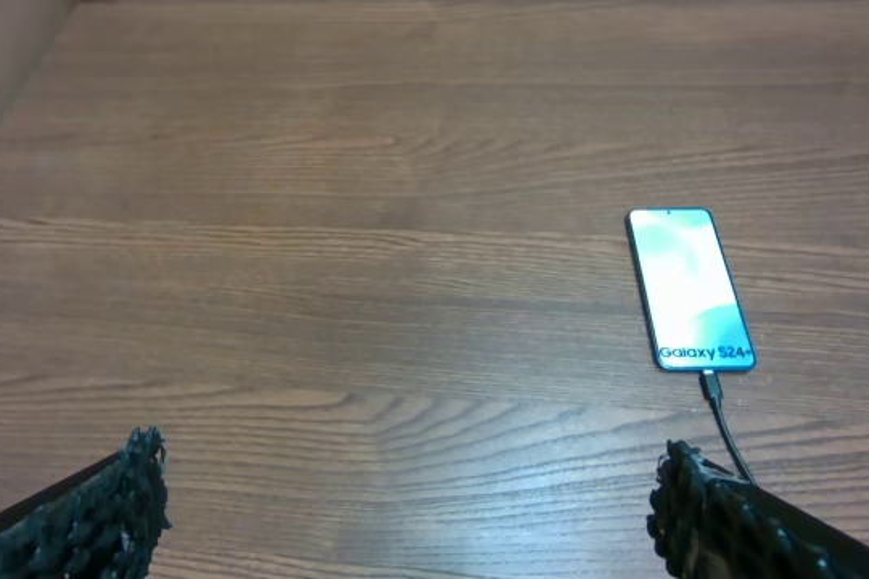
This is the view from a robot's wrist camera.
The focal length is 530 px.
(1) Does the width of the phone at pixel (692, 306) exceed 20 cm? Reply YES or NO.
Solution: NO
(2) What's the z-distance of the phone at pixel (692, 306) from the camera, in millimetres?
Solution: 432 mm
